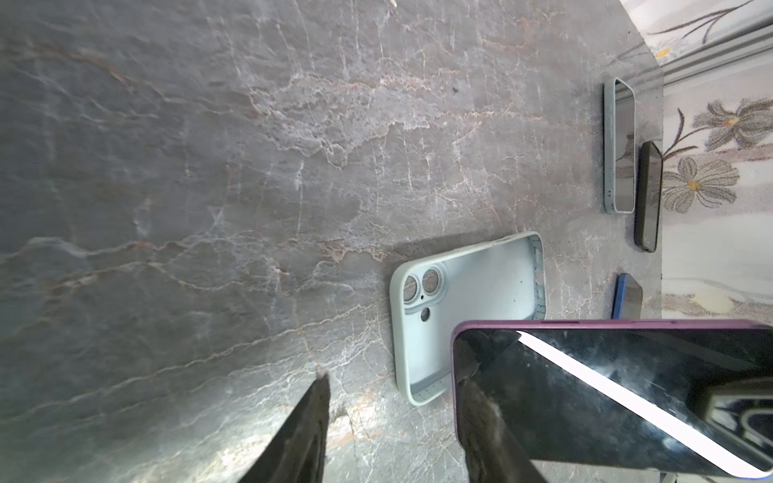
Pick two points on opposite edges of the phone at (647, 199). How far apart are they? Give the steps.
Real size ≈ 15.4 cm
Edge pixels: (644, 250), (652, 142)
Size in pixels = sqrt((652 - 644)^2 + (250 - 142)^2) = 108 px
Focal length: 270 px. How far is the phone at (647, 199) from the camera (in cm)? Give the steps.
Distance = focal length * real size / size in pixels = 270 * 15.4 / 108 = 38.5 cm
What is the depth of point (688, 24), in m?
0.46
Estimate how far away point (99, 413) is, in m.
0.09
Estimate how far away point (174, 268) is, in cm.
9.6
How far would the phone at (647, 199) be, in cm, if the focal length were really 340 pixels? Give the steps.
Distance = focal length * real size / size in pixels = 340 * 15.4 / 108 = 48.5 cm
